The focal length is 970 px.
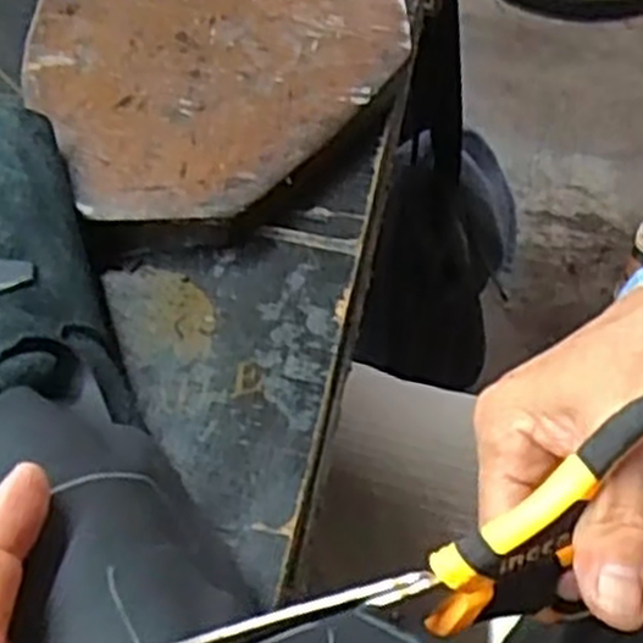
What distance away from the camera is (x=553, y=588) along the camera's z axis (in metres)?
0.31

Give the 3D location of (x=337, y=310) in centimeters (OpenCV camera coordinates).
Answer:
(0.6, -0.5, 38.4)

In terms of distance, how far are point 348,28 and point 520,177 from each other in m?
1.00

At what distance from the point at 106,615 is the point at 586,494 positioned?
0.13 m

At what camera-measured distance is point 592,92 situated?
4.928ft

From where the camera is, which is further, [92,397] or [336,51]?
[336,51]

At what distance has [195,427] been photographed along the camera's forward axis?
1.161 feet

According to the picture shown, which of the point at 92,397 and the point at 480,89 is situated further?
the point at 480,89

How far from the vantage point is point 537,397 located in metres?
0.31

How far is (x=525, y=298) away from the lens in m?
1.30

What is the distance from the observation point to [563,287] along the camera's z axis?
1.31 meters

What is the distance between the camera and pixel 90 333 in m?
0.34

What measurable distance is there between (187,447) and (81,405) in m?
0.05

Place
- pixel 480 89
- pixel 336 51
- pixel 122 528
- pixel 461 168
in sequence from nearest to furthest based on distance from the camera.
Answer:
pixel 122 528 → pixel 336 51 → pixel 461 168 → pixel 480 89

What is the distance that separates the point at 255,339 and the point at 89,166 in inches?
4.08

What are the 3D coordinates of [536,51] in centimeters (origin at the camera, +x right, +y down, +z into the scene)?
(35.3, -44.3, 156.6)

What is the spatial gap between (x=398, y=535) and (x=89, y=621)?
263 mm

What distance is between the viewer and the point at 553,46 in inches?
62.21

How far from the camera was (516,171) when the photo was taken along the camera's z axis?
4.642 feet

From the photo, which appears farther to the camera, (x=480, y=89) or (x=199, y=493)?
(x=480, y=89)

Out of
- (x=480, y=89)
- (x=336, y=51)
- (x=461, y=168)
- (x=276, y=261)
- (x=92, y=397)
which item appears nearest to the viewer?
(x=92, y=397)

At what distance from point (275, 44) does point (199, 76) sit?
0.131 feet

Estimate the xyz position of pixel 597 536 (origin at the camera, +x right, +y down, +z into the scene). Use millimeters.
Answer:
(76, 59, 269)
